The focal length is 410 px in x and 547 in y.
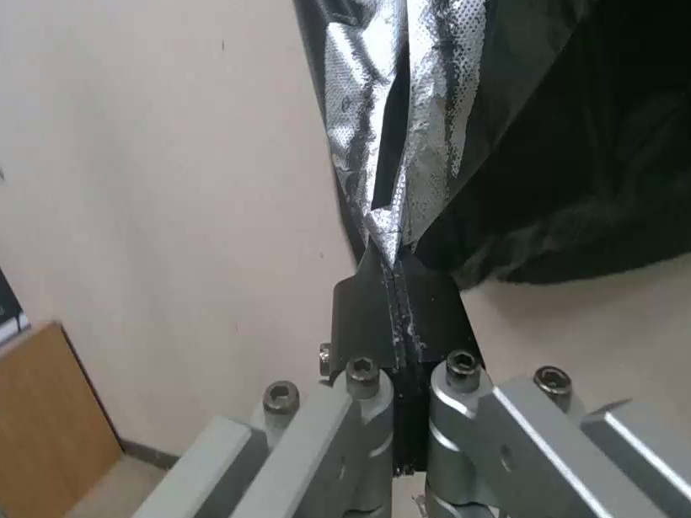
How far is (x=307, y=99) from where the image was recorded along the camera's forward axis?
0.468 meters

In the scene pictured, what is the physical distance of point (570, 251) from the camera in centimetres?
32.2

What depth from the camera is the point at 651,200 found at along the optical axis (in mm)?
278

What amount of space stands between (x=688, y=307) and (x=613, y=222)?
0.101 m

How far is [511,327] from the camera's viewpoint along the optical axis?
16.54 inches

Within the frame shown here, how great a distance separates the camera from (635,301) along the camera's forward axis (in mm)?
344

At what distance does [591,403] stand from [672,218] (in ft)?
0.568

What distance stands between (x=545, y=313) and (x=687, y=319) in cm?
10.9

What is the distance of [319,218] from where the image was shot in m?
0.521

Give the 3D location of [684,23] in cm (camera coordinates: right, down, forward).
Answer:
(20.1, -10.5, 23.5)

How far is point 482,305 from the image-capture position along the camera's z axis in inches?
16.88

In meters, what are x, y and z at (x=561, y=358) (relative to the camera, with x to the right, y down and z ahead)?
(0.216, 0.074, 0.400)

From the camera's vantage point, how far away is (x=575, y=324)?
1.247 ft

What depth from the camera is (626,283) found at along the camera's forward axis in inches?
13.50

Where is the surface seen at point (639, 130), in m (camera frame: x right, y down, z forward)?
(0.195, -0.064, 0.264)

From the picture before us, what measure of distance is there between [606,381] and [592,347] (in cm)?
3.0
